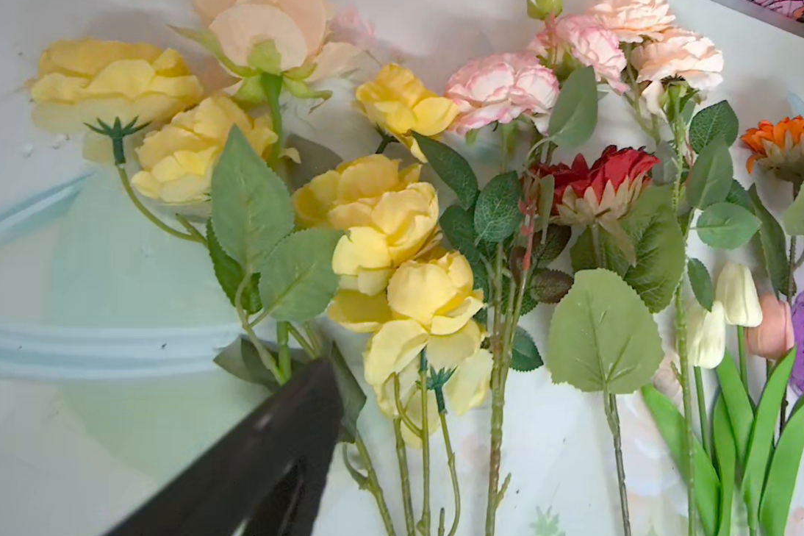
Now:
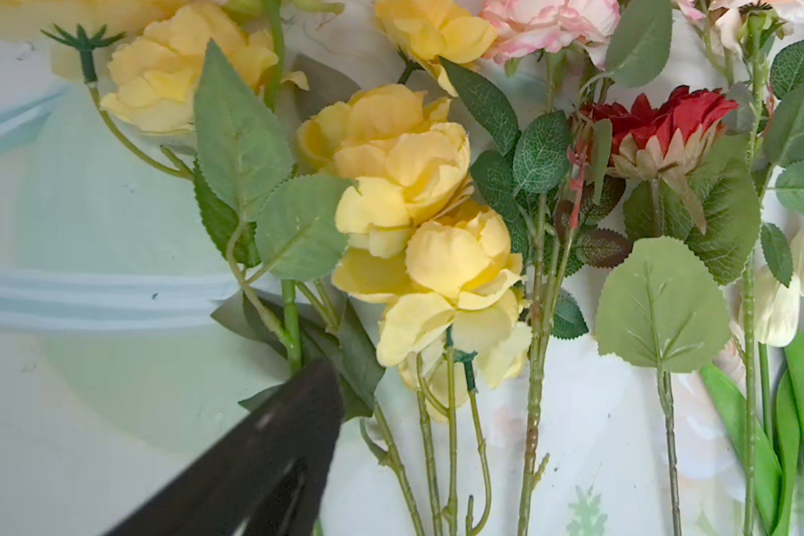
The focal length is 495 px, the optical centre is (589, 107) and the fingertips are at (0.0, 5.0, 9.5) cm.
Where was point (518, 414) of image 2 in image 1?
[483, 440]
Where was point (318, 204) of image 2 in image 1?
[315, 252]
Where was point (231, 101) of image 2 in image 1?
[246, 172]
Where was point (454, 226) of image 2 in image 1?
[428, 262]
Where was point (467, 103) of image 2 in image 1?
[435, 167]
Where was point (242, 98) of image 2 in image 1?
[255, 168]
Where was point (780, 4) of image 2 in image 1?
[691, 76]
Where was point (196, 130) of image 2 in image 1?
[211, 198]
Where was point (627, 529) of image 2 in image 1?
out of view
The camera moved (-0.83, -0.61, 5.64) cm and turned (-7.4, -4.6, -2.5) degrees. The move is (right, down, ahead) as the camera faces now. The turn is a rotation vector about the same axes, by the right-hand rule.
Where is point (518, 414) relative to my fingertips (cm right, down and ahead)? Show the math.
Same point in image 1: (483, 440)
Lens distortion: small
Without the rotation = (483, 440) rotated by (7.4, 4.6, 2.5) degrees = (518, 347)
Disparity in y = 347 - 414 = -67 px
Pixels from centre = 347 - 107 = 240 px
Depth = (focal length * move down - pixels from centre * move ahead) / disparity = (495 * (-0.61) - 240 * 5.64) / (-67) = (-301.95 - 1353.6) / (-67) = -1655.55 / (-67) = 24.7 cm
Right of the camera ≈ -3.5 cm
Down from the camera ≈ 14.4 cm
Offset = (right, down, depth) - fingertips = (-3.5, 14.4, 24.7) - (0.0, 5.0, 9.5) = (-3.5, 9.4, 15.2) cm
Between the fingers? no
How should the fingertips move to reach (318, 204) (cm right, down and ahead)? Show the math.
Same point in image 1: (315, 252)
Lens distortion: small
Without the rotation = (315, 252) rotated by (7.4, 4.6, 2.5) degrees = (367, 170)
Disparity in x = 367 - 318 = 49 px
Pixels from centre = 367 - 589 = -222 px
Depth = (focal length * move right - pixels from centre * move ahead) / disparity = (495 * (-0.83) - (-222) * 5.64) / 49 = (-410.85 - (-1252.08)) / 49 = 841.23 / 49 = 17.2 cm
Right of the camera ≈ -9.4 cm
Down from the camera ≈ 3.1 cm
Offset = (right, down, depth) - fingertips = (-9.4, 3.1, 17.2) - (0.0, 5.0, 9.5) = (-9.4, -1.9, 7.7) cm
Between the fingers? no
